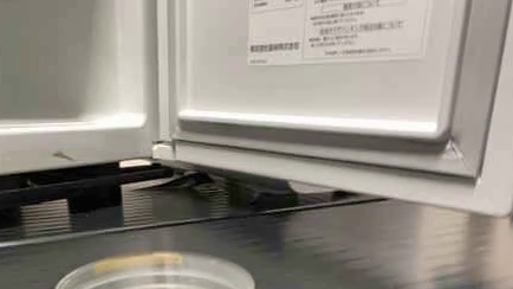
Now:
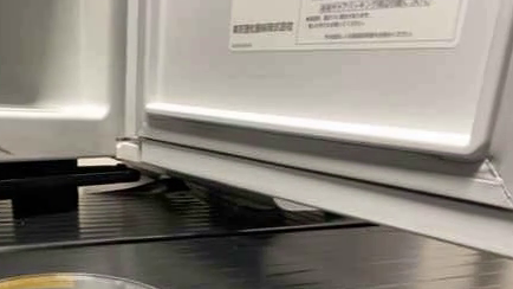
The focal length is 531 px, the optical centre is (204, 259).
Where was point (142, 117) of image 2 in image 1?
[175, 123]
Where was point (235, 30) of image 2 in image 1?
[252, 49]
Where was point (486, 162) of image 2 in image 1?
[450, 143]
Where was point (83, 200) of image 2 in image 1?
[125, 196]
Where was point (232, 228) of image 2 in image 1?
[255, 211]
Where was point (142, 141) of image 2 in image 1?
[176, 143]
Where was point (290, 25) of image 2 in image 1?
[296, 45]
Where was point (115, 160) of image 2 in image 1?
[151, 160]
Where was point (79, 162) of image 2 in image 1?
[121, 164]
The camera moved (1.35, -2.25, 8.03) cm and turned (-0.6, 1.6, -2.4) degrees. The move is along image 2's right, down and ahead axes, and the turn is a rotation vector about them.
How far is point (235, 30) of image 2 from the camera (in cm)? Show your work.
Same point in image 1: (252, 49)
Lens distortion: small
Without the rotation = (252, 49) rotated by (0.6, -1.6, 2.4) degrees = (246, 45)
Parallax in y = 45 - 30 = 15 px
Pixels from centre = 45 - 259 = -214 px
Depth = (focal length × move down - pixels from centre × move ahead) / parallax = (531 × (-2.25) - (-214) × 8.03) / 15 = (-1194.75 - (-1718.42)) / 15 = 523.67 / 15 = 34.9 cm
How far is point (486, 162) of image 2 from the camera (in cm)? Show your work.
Same point in image 1: (450, 143)
Lens distortion: small
Without the rotation = (450, 143) rotated by (0.6, -1.6, 2.4) degrees = (437, 149)
Parallax in x = 437 - 486 = -49 px
Pixels from centre = 437 - 204 = 233 px
Depth = (focal length × move right - pixels from centre × move ahead) / parallax = (531 × 1.35 - 233 × 8.03) / (-49) = (716.85 - 1870.99) / (-49) = -1154.14 / (-49) = 23.6 cm
